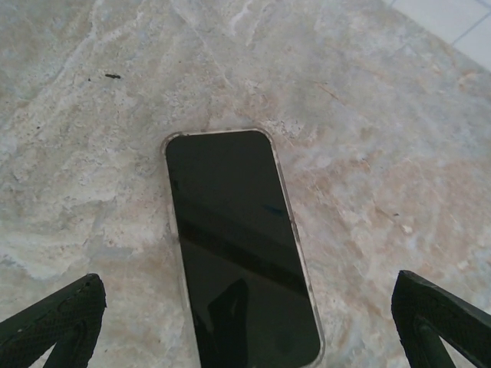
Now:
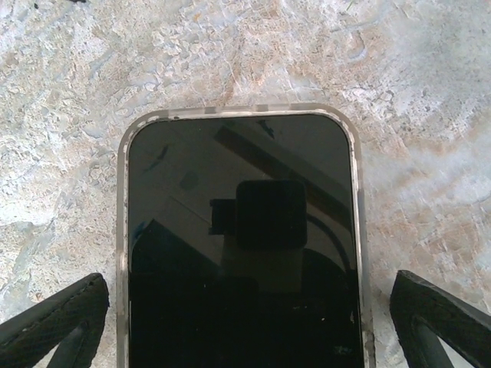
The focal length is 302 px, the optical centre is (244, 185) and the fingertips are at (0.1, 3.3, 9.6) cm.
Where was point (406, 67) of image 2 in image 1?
[287, 111]
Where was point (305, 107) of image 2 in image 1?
[248, 128]
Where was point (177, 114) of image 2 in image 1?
[187, 133]
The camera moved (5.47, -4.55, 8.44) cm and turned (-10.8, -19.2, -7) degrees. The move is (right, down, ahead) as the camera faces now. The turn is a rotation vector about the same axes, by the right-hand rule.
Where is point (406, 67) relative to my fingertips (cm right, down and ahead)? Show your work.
In image 1: (287, 111)
Lens distortion: small
Without the rotation = (287, 111) rotated by (10.8, 19.2, 7) degrees = (423, 47)
Disparity in y = 47 - 67 = -20 px
Pixels from centre = 47 - 185 = -138 px
Depth = (focal length * move down - pixels from centre * move ahead) / disparity = (302 * (-4.55) - (-138) * 8.44) / (-20) = (-1374.1 - (-1164.72)) / (-20) = -209.38 / (-20) = 10.5 cm
Right of the camera = (x - centre x) * depth / focal length = (406 - 244) * 10.5 / 302 = 5.6 cm
Down from the camera = (y - centre y) * depth / focal length = (67 - 185) * 10.5 / 302 = -4.1 cm
Offset = (right, down, depth) - fingertips = (5.6, -4.1, 10.5) - (0.1, 3.3, 9.6) = (5.5, -7.4, 0.9) cm
Would the fingertips close on that exact spot? no
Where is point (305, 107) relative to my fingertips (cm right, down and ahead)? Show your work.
In image 1: (248, 128)
Lens distortion: small
Without the rotation = (248, 128) rotated by (10.8, 19.2, 7) degrees = (369, 67)
Disparity in x = 369 - 305 = 64 px
Pixels from centre = 369 - 244 = 125 px
Depth = (focal length * move right - pixels from centre * move ahead) / disparity = (302 * 5.47 - 125 * 8.44) / 64 = (1651.94 - 1055) / 64 = 596.94 / 64 = 9.3 cm
Right of the camera = (x - centre x) * depth / focal length = (305 - 244) * 9.3 / 302 = 1.9 cm
Down from the camera = (y - centre y) * depth / focal length = (107 - 185) * 9.3 / 302 = -2.4 cm
Offset = (right, down, depth) - fingertips = (1.9, -2.4, 9.3) - (0.1, 3.3, 9.6) = (1.8, -5.7, -0.3) cm
Would the fingertips close on that exact spot? no
